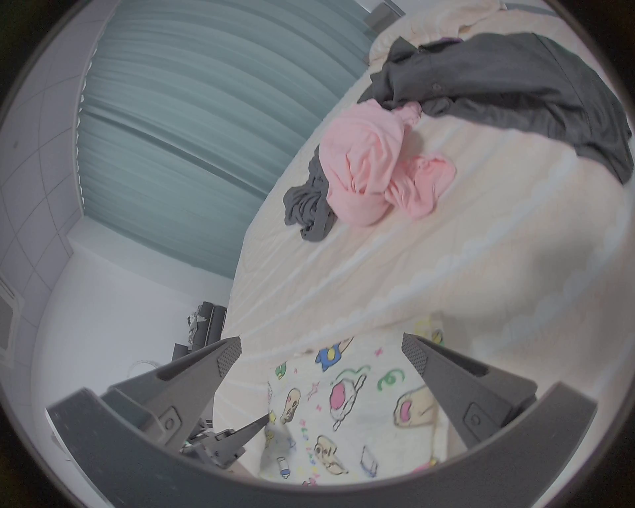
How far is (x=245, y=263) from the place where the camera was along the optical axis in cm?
89.9

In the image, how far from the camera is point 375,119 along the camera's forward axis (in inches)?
7.12

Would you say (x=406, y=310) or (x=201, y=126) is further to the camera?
(x=201, y=126)

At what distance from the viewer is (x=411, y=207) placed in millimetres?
177

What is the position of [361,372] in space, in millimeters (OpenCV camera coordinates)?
(38, 99, 125)

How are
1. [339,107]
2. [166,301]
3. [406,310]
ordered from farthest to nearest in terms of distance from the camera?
1. [166,301]
2. [339,107]
3. [406,310]

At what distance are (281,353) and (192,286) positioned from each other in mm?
2377

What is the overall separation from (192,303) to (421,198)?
9.070 ft

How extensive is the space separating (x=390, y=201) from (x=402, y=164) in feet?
0.188

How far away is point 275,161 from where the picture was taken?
1.320m

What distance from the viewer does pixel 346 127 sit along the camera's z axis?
0.205 meters

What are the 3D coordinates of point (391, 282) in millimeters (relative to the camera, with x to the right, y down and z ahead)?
(82, 31, 176)

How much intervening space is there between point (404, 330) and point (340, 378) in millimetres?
75

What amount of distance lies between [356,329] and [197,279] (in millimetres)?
2586

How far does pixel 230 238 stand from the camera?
1915mm

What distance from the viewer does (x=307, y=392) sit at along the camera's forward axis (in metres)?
0.167

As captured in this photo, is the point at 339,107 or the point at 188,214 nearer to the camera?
the point at 339,107

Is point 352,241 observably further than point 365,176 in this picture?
Yes

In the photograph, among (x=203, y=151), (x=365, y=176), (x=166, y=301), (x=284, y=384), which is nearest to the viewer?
(x=365, y=176)

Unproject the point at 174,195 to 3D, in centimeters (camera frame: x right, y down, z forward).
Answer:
(-147.4, -60.5, 139.4)

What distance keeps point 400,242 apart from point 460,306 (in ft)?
0.314

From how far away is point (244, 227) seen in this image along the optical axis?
1.822 meters

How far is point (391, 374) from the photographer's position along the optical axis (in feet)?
0.341
